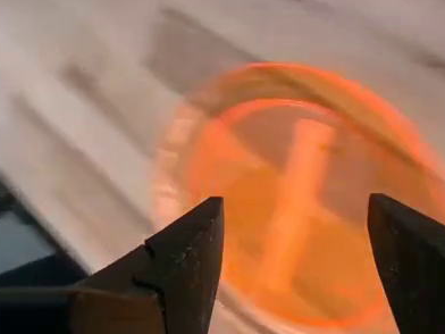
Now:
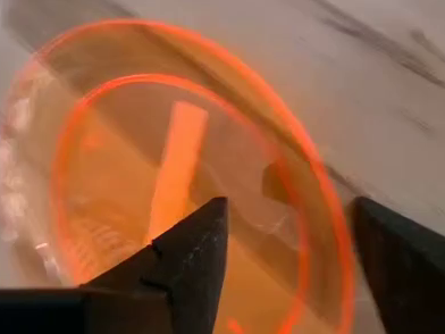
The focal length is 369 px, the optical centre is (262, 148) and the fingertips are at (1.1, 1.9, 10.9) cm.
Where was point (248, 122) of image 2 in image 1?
[363, 135]
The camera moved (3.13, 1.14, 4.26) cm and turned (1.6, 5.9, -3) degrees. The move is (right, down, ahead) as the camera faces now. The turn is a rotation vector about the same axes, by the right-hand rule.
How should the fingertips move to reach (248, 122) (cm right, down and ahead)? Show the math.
In image 1: (363, 135)
Lens distortion: small
With the camera's turn undone = (363, 135) rotated by (-1.6, -5.9, 3) degrees = (323, 150)
Disparity in x = 323 - 248 = 75 px
Pixels from centre = 323 - 262 = 61 px
Depth = (focal length · move right - pixels from centre · move ahead) / disparity = (369 · 3.13 - 61 · 4.26) / 75 = (1154.97 - 259.86) / 75 = 895.11 / 75 = 11.9 cm
Right of the camera = (x - centre x) · depth / focal length = (248 - 262) · 11.9 / 369 = -0.5 cm
Down from the camera = (y - centre y) · depth / focal length = (122 - 148) · 11.9 / 369 = -0.8 cm
Offset = (right, down, depth) - fingertips = (-0.5, -0.8, 11.9) - (1.1, 1.9, 10.9) = (-1.6, -2.7, 1.0) cm
If I closed now, would that point be between the fingertips? no
